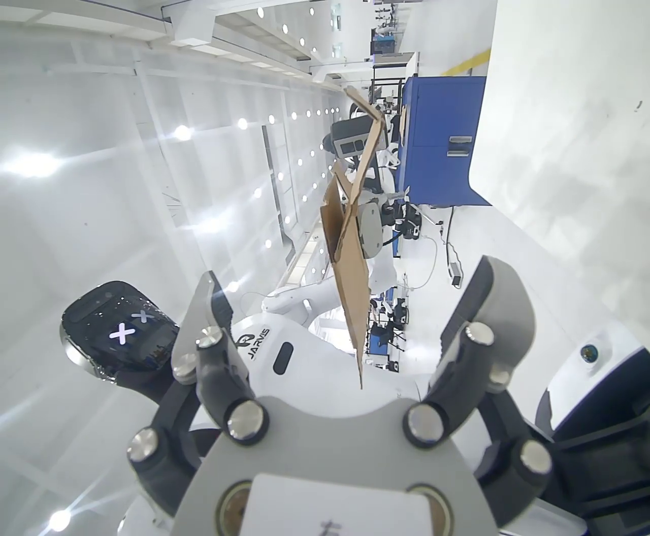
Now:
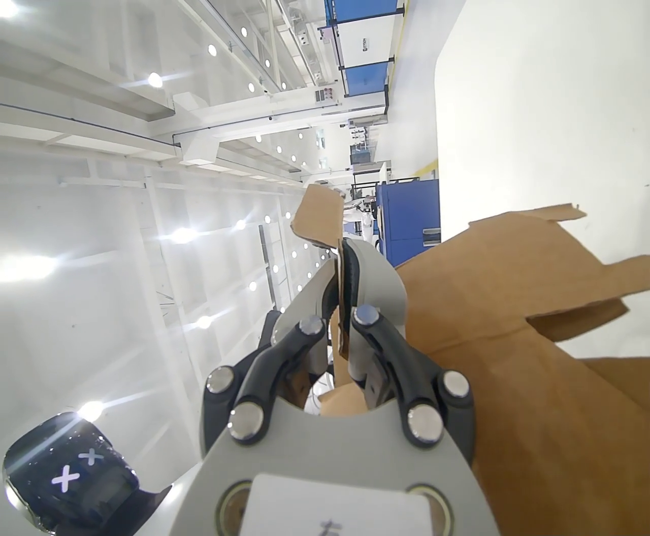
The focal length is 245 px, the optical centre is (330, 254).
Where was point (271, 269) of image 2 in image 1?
[276, 177]
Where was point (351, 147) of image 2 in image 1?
[373, 31]
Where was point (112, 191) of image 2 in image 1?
[101, 78]
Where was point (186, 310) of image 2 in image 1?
[193, 212]
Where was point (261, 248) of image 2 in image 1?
[265, 152]
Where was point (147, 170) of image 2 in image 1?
[135, 53]
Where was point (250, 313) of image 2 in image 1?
[256, 220]
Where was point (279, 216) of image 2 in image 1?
[284, 116]
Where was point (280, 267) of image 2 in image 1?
[285, 175]
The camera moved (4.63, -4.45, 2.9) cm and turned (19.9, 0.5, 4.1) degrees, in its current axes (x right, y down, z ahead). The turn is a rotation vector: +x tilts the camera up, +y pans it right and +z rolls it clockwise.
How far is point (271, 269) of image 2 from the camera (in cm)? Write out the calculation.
In image 1: (276, 177)
Lens distortion: small
Without the rotation = (276, 177) rotated by (-19.9, -0.5, -4.1) degrees = (274, 268)
Shift in x = 274 - 271 = 3 px, too small to triangulate
Estimated depth ≈ 611.0 cm
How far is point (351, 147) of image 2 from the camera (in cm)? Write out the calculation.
In image 1: (373, 31)
Lens distortion: too large to triangulate
Estimated depth ≈ 587.9 cm
